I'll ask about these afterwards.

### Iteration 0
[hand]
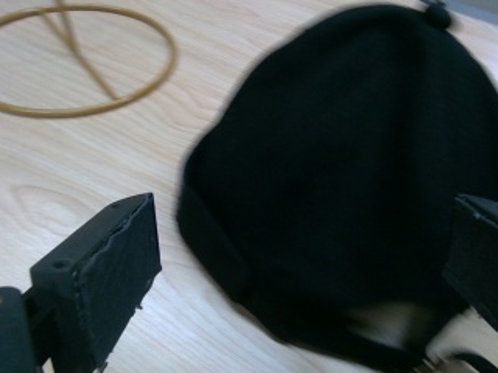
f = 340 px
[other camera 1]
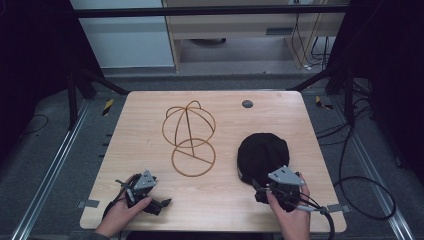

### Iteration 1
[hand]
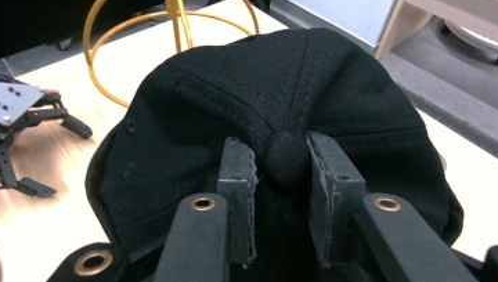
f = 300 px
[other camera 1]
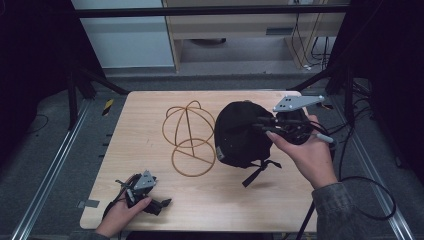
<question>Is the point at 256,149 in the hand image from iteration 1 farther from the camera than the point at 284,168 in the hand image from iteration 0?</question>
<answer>Nope</answer>
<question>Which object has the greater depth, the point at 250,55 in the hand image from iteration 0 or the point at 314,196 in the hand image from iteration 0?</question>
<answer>The point at 250,55 in the hand image from iteration 0</answer>
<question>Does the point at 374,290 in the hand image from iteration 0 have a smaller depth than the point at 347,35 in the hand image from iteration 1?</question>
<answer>Yep</answer>
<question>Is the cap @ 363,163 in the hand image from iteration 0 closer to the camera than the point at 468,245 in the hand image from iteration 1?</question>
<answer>Yep</answer>
